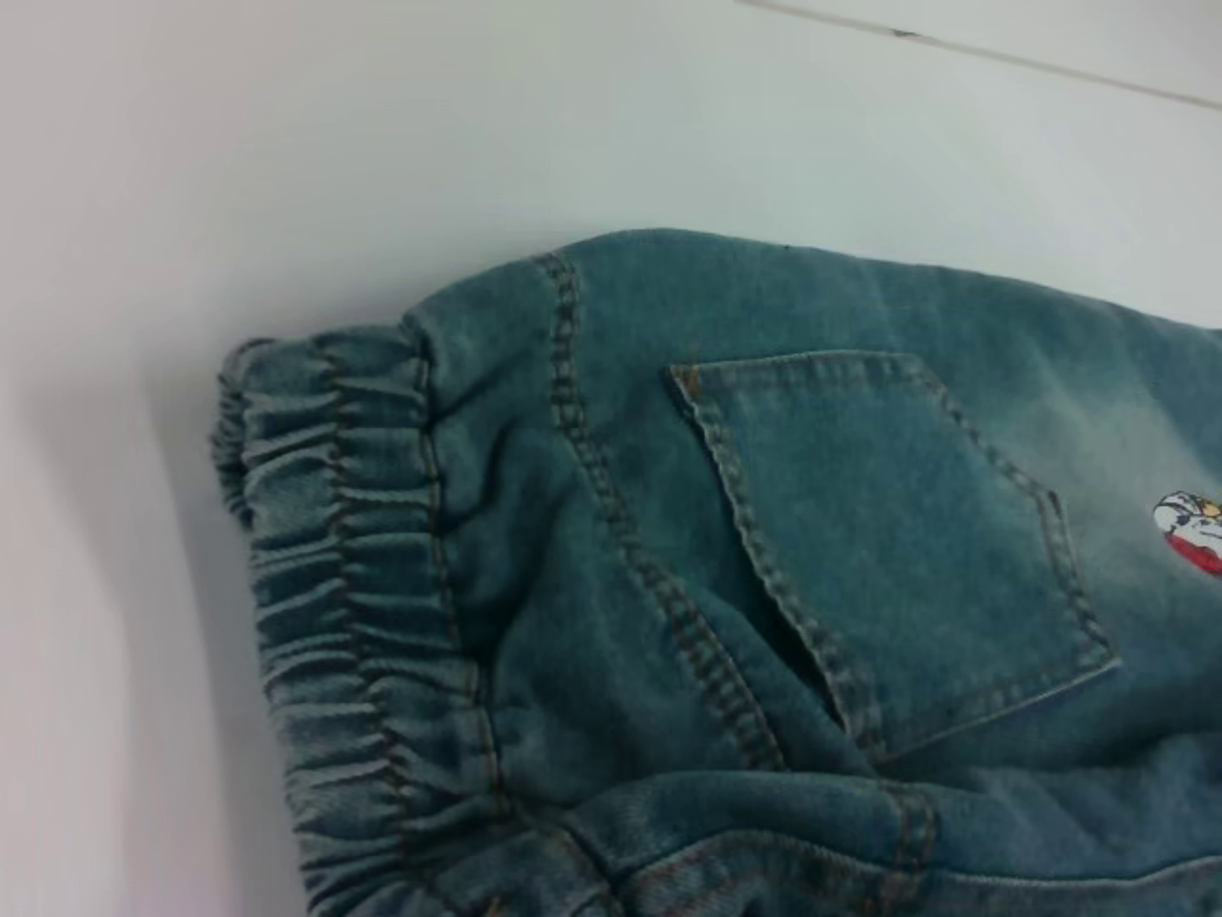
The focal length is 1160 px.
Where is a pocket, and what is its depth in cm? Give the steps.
Position in the image: (913, 558)
Edges: (826, 351), (987, 718)
Size in the image = √((987 − 826)² + (718 − 351)²) = 401 px
Real size ≈ 11.5 cm
Depth = focal length × real size / size in the image = 1160 × 11.5 / 401 = 33.3 cm
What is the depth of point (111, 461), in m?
0.227
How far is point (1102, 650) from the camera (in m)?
0.334
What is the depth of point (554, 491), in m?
0.260
